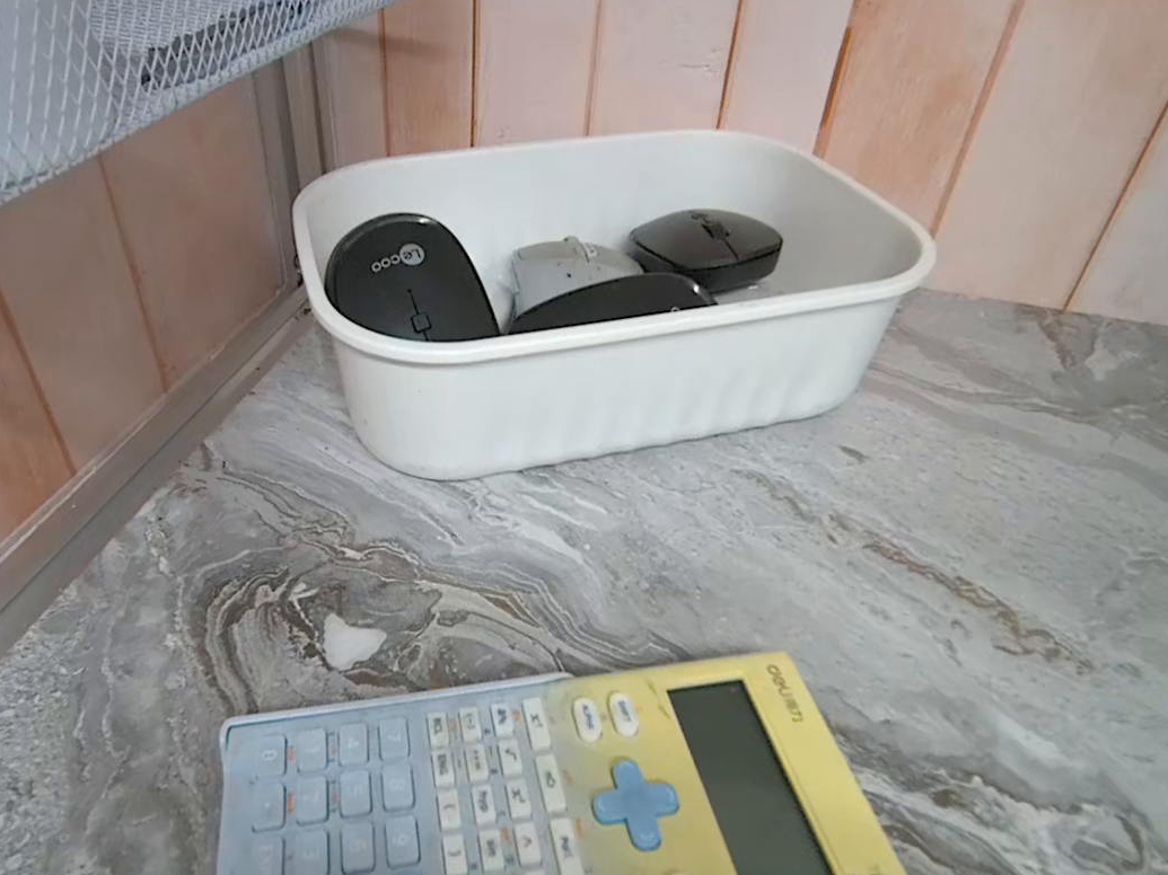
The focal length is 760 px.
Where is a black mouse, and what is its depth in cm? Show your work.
Pixel: (400, 282)
Edges: (325, 277), (477, 277)
Span in the image = 477 - 325 = 152 px
Physical span ≈ 5.8 cm
Depth = focal length × physical span / span in the image = 760 × 5.8 / 152 = 29.0 cm
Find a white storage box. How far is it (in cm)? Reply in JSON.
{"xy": [460, 408], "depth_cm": 26.7}
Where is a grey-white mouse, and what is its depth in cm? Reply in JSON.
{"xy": [550, 267], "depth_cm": 33.8}
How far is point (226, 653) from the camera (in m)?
0.24
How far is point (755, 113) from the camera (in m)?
0.39
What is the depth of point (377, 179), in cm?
35.7
